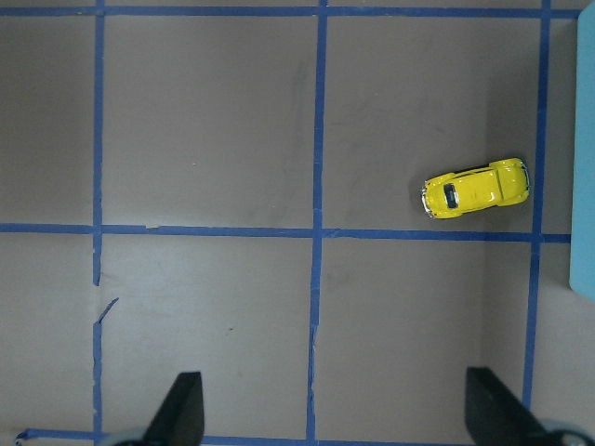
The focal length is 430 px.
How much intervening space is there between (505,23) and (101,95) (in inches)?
17.45

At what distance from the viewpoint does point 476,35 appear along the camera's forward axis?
0.458m

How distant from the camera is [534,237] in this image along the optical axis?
0.470m

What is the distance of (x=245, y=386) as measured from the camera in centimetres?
48.7

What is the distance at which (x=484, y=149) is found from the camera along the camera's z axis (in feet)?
1.529

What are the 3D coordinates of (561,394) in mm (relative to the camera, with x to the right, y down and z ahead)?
(288, 195, 477)

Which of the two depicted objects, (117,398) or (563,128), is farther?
(117,398)

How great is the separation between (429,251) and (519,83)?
20.5 cm

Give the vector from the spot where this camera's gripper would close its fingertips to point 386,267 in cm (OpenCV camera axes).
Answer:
(8.1, -0.8, 31.6)

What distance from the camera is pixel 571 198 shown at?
466 millimetres

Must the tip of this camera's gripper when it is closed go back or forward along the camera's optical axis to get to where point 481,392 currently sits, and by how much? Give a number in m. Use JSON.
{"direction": "back", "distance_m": 0.028}

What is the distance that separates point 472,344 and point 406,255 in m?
0.123

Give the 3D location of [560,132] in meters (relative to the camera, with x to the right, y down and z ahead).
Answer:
(0.277, -0.095, 0.462)

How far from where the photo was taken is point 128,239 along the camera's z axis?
1.579 feet

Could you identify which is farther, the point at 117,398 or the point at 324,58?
the point at 117,398

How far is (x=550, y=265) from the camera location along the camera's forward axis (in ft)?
1.544

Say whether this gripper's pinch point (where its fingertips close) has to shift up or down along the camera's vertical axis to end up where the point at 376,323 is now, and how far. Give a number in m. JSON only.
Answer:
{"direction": "down", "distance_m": 0.056}

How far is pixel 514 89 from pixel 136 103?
411 mm

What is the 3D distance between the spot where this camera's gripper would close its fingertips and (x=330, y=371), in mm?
343

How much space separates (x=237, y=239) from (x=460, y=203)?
23.9 centimetres

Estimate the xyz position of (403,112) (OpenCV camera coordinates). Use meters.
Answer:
(0.109, -0.116, 0.465)

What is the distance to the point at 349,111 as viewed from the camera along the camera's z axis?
46.6 centimetres

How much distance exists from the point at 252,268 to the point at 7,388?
0.321m

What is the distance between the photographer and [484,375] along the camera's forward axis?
0.446 ft
